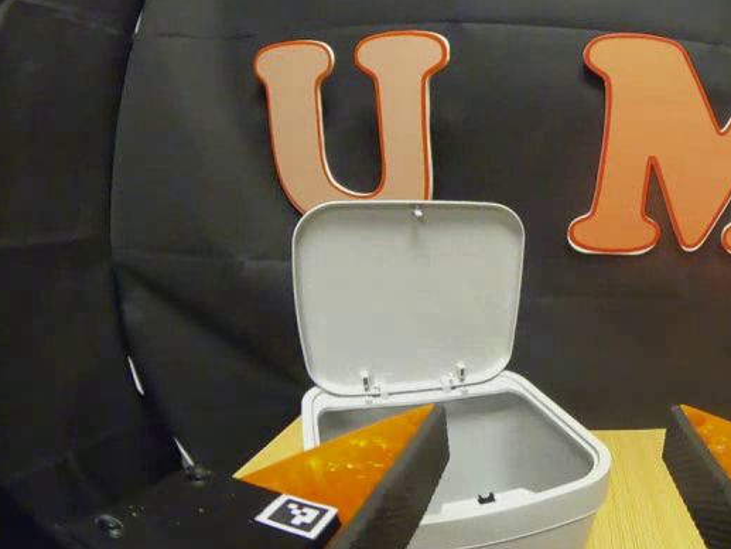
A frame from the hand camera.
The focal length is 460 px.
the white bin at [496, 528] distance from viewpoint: 25.5 cm
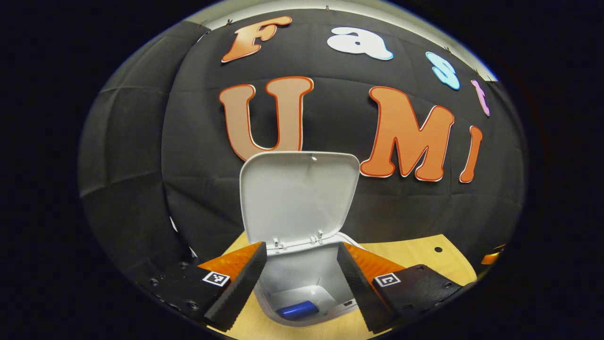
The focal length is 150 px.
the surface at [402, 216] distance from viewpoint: 51.7 cm
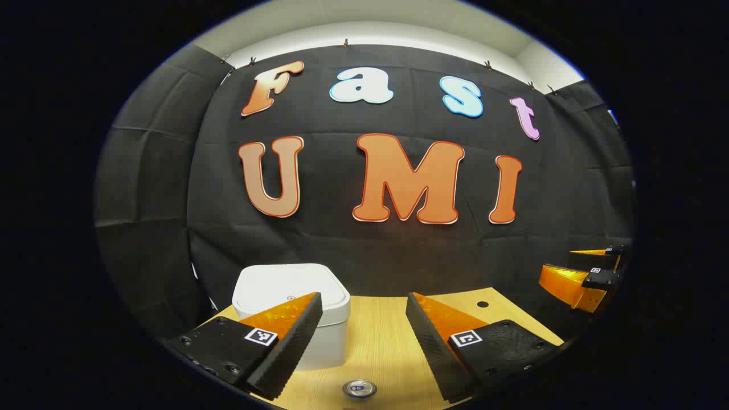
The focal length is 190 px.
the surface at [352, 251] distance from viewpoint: 66.3 cm
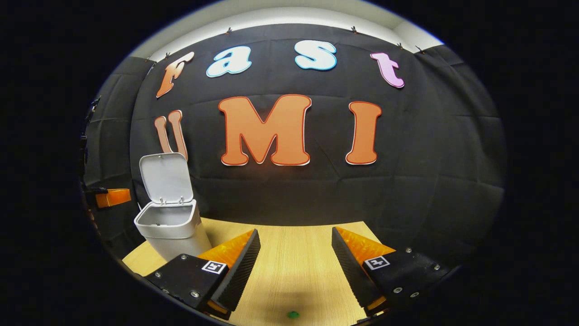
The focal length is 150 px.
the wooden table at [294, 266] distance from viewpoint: 37.8 cm
